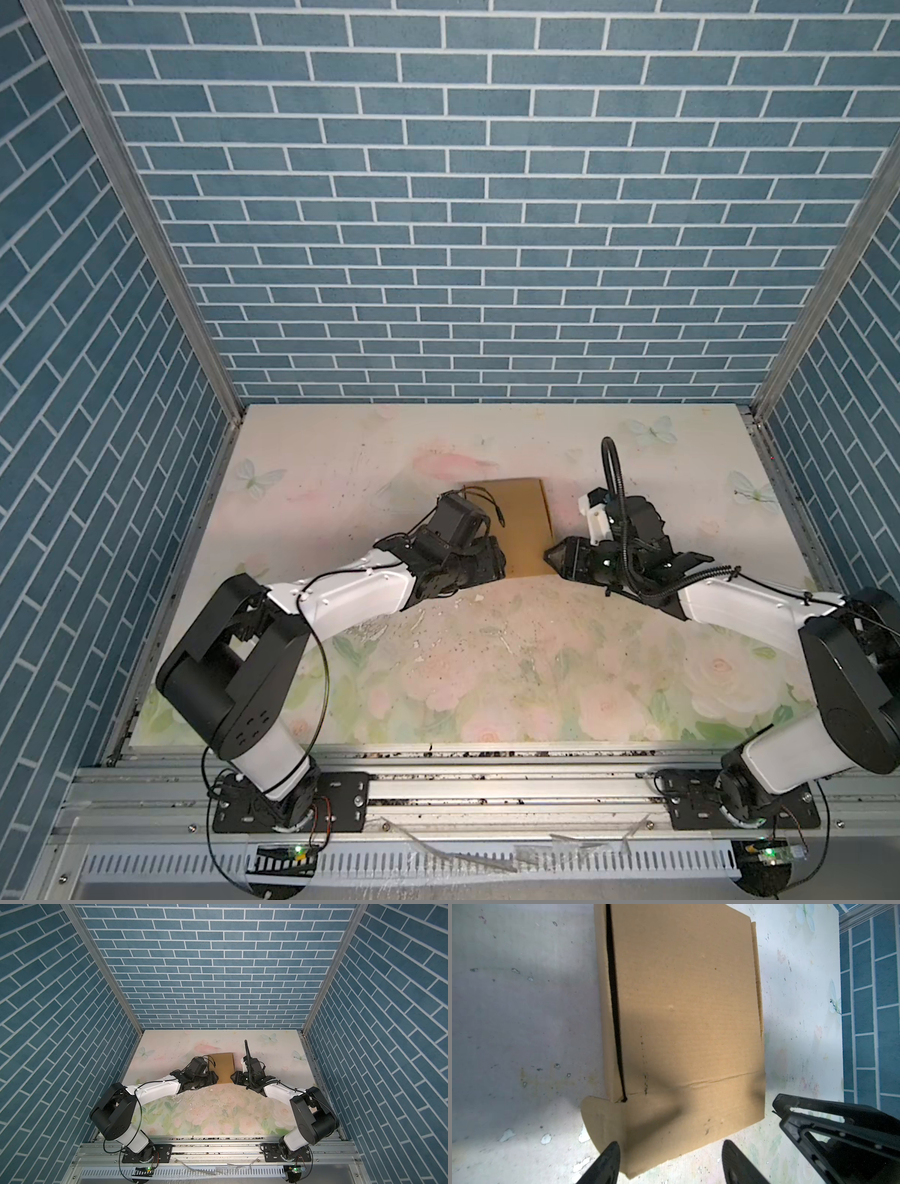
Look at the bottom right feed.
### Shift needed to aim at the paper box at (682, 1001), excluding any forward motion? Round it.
1 cm right, 7 cm up

